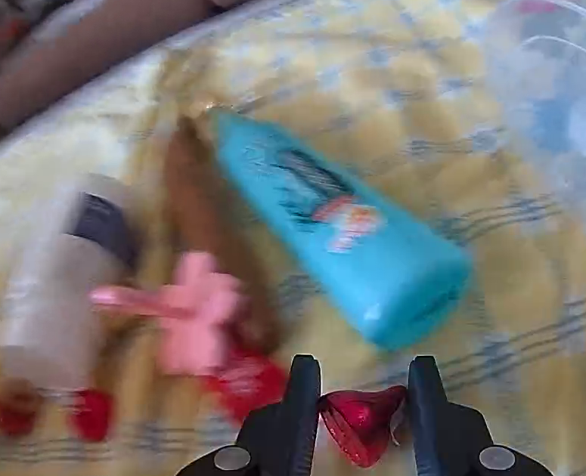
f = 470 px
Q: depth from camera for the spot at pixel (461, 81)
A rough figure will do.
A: 8 inches.
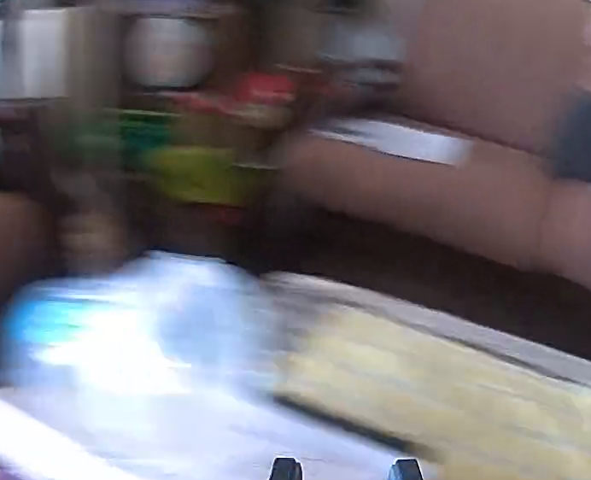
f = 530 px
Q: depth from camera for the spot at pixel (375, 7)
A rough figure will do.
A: 68 inches.
